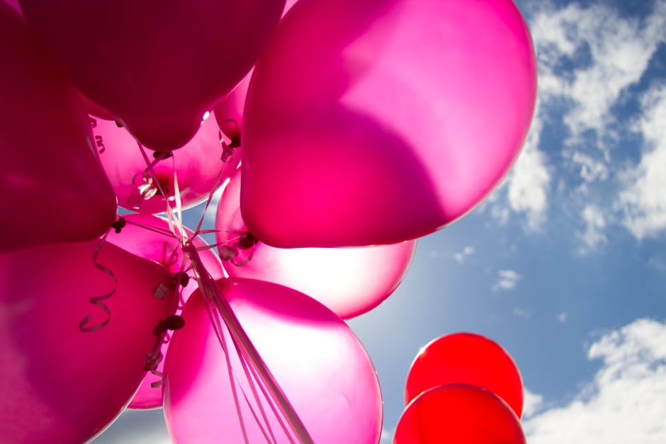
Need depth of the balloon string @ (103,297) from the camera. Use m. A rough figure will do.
0.93 meters
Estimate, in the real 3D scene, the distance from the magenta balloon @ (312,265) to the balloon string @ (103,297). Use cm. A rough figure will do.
32 centimeters
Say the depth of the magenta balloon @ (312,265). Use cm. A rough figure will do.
115 centimeters
